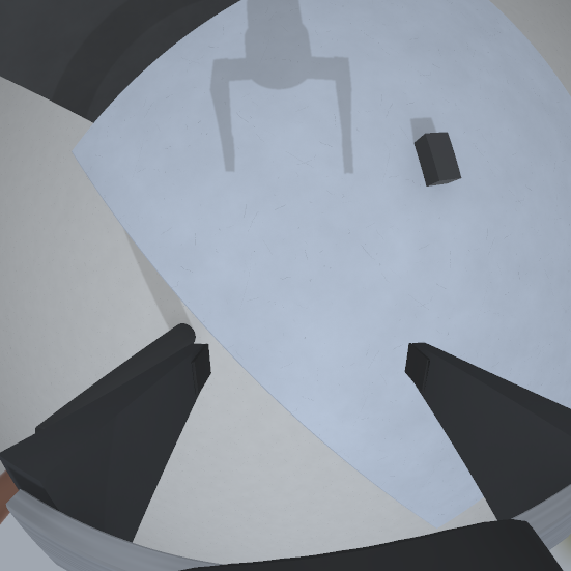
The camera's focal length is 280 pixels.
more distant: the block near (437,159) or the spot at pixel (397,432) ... The spot at pixel (397,432).
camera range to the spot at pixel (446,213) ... 23.8 centimeters.
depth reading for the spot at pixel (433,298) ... 25.1 centimeters.
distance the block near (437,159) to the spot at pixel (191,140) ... 23.3 centimeters.
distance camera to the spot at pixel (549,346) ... 25.2 centimeters.
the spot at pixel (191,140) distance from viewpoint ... 23.9 centimeters.
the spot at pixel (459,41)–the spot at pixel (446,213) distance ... 24.3 centimeters.
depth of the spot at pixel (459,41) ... 20.2 centimeters.
